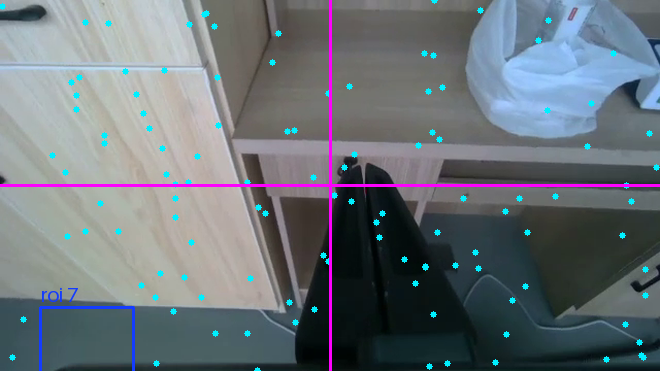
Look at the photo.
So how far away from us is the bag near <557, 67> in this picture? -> approximately 0.414 m
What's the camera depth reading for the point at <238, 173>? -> approximately 0.511 m
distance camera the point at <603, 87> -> approximately 0.427 m
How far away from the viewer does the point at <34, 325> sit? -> approximately 0.925 m
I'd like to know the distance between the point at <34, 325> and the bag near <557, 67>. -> approximately 1.312 m
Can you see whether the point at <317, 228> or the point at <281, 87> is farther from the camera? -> the point at <317, 228>
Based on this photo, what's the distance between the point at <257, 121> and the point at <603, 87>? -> approximately 0.454 m
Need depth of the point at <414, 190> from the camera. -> approximately 0.546 m
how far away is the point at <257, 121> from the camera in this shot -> approximately 0.485 m
